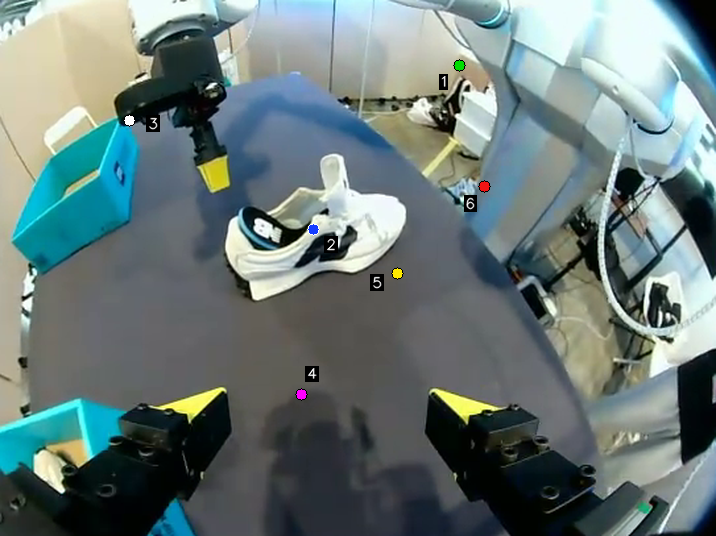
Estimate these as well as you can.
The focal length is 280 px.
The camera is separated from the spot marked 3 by 171 millimeters.
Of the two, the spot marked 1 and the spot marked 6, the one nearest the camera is the spot marked 6.
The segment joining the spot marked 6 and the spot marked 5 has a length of 568 millimeters.
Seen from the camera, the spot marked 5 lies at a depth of 445 millimeters.
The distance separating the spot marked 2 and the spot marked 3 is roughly 250 millimeters.
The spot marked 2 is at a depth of 336 millimeters.
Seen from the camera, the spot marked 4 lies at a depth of 324 millimeters.
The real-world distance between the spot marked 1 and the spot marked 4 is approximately 3324 millimeters.
